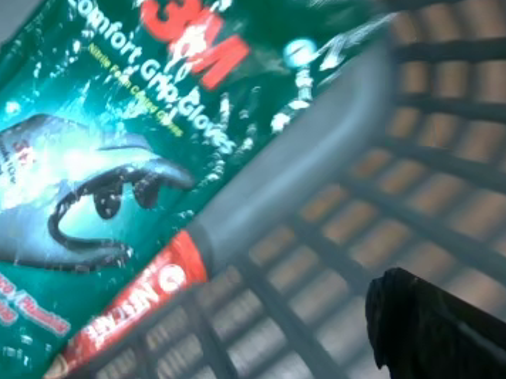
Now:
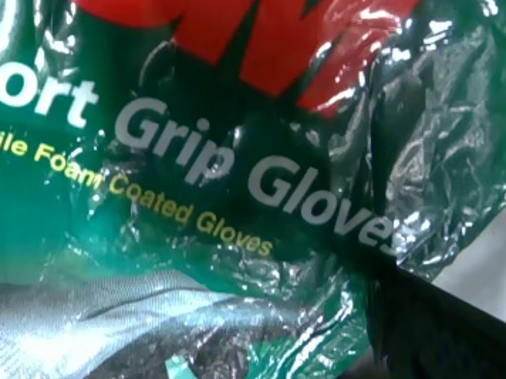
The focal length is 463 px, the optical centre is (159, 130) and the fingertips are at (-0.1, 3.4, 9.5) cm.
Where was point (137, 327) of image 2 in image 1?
[117, 162]
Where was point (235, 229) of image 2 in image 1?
[170, 120]
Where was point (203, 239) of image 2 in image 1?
[152, 121]
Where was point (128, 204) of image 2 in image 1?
[135, 99]
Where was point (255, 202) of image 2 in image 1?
[179, 111]
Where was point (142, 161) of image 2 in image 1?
[146, 83]
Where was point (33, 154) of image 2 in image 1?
[110, 67]
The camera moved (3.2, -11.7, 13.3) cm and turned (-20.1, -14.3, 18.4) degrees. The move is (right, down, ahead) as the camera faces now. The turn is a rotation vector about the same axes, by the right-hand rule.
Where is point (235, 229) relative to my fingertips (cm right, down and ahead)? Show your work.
In image 1: (170, 120)
Lens distortion: small
Corrected for the turn = (170, 120) rotated by (20.1, 14.3, -18.4) degrees = (261, -76)
Parallax in y = -76 - 229 = -305 px
Pixels from centre = -76 - 130 = -206 px
Depth = (focal length * move down - pixels from centre * move ahead) / parallax = (463 * (-11.7) - (-206) * 13.3) / (-305) = (-5417.1 - (-2739.8)) / (-305) = -2677.3 / (-305) = 8.8 cm
Right of the camera = (x - centre x) * depth / focal length = (235 - 159) * 8.8 / 463 = 1.4 cm
Down from the camera = (y - centre y) * depth / focal length = (229 - 130) * 8.8 / 463 = 1.9 cm
From the fingertips = (right, down, depth) - fingertips = (1.4, 1.9, 8.8) - (-0.1, 3.4, 9.5) = (1.5, -1.5, -0.7) cm
Between the fingers? maybe
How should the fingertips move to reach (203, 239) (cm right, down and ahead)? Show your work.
In image 1: (152, 121)
Lens distortion: small
Corrected for the turn = (152, 121) rotated by (20.1, 14.3, -18.4) degrees = (242, -67)
Parallax in y = -67 - 239 = -306 px
Pixels from centre = -67 - 130 = -197 px
Depth = (focal length * move down - pixels from centre * move ahead) / parallax = (463 * (-11.7) - (-197) * 13.3) / (-306) = (-5417.1 - (-2620.1)) / (-306) = -2797 / (-306) = 9.1 cm
Right of the camera = (x - centre x) * depth / focal length = (203 - 159) * 9.1 / 463 = 0.9 cm
Down from the camera = (y - centre y) * depth / focal length = (239 - 130) * 9.1 / 463 = 2.1 cm
From the fingertips = (right, down, depth) - fingertips = (0.9, 2.1, 9.1) - (-0.1, 3.4, 9.5) = (1.0, -1.3, -0.4) cm
Between the fingers? maybe
